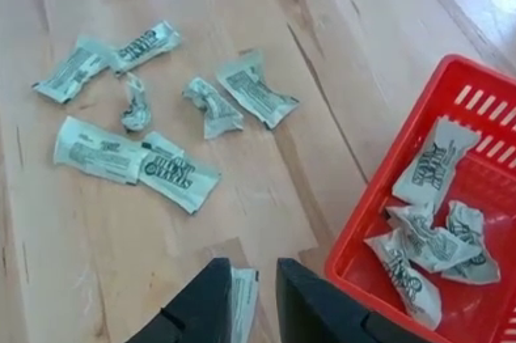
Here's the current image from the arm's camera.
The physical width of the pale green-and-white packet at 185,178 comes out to 3 cm.
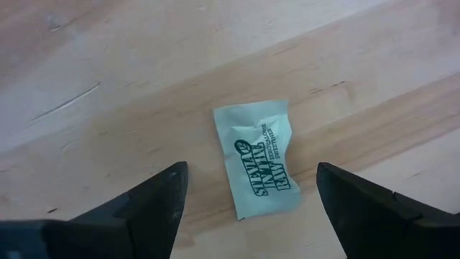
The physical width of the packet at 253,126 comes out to 3 cm.
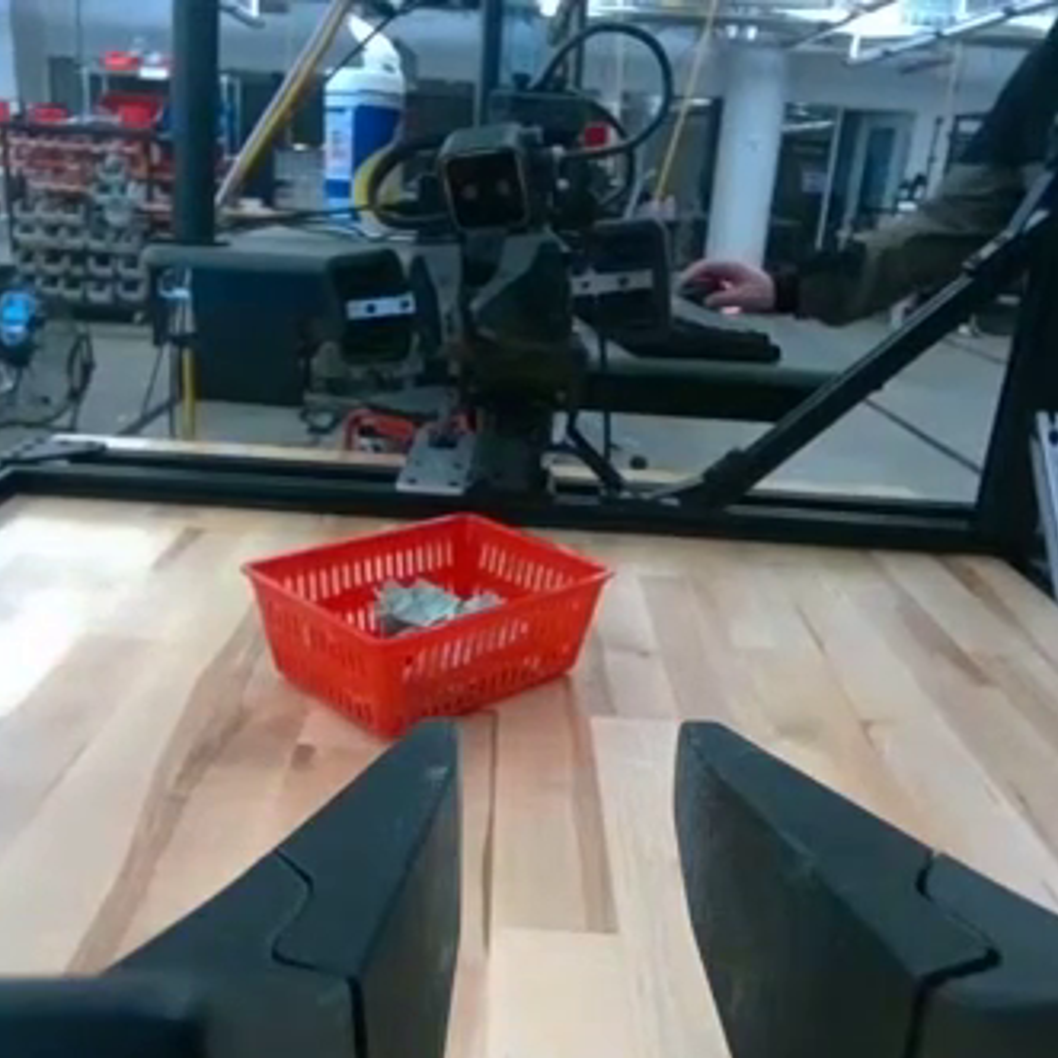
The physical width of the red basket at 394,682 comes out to 15 cm.
